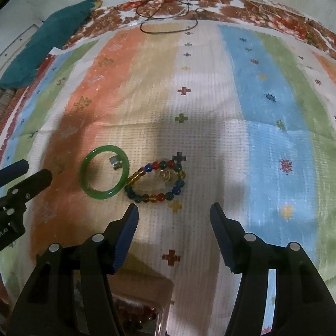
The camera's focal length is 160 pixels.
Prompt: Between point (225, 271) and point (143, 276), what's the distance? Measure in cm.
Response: 9.1 cm

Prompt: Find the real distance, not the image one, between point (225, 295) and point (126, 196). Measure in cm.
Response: 16.3 cm

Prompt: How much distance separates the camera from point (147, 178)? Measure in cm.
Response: 18.6 cm

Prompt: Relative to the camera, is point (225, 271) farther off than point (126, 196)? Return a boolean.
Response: False

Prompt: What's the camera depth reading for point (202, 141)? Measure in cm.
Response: 18.8 cm

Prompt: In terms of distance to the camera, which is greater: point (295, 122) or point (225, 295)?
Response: Point (295, 122)

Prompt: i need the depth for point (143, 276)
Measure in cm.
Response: 14.8 cm

